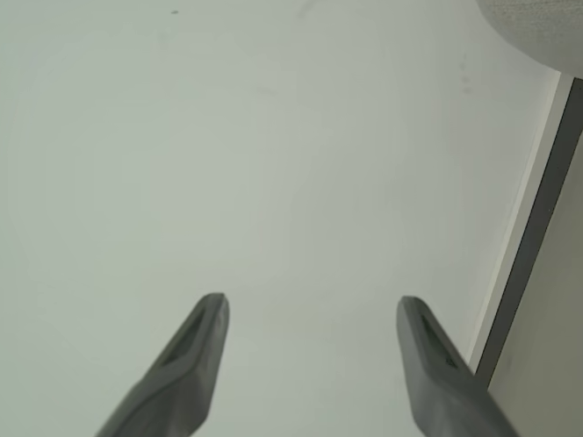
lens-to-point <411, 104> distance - 620 mm.
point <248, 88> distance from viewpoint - 603 mm.
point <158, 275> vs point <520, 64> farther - Point <158, 275>.
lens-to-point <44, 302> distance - 708 mm.
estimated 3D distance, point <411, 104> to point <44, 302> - 653 mm.
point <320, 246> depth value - 695 mm.
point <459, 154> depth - 650 mm.
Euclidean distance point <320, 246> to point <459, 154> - 254 mm.
